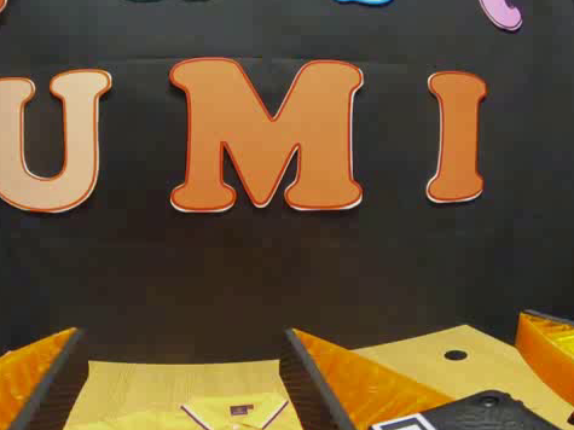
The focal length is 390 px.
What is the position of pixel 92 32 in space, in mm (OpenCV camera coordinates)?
(-409, -457, 676)

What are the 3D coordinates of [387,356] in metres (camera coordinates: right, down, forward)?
(0.256, 0.381, 0.848)

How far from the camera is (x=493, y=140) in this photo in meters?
0.914

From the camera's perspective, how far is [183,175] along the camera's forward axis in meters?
0.759

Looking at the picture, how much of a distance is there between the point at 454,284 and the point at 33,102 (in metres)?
1.134

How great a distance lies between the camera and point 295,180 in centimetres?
80.2

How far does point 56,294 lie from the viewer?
0.717 m

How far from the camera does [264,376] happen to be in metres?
0.782

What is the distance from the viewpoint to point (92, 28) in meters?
0.675

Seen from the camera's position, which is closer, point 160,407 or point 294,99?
point 160,407

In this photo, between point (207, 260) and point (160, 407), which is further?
point (207, 260)

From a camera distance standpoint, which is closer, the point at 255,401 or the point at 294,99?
the point at 255,401

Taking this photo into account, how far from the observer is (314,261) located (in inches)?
33.23

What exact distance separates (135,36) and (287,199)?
519 millimetres

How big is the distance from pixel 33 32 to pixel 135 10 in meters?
0.254

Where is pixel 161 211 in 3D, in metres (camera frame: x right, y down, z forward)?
(-0.254, -0.004, 0.756)

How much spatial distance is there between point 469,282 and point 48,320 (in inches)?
40.96

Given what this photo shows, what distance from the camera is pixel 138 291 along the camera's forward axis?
0.763 m

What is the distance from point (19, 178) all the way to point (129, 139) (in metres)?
0.266

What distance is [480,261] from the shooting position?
0.950 meters

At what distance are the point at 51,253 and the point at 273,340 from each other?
0.542 meters
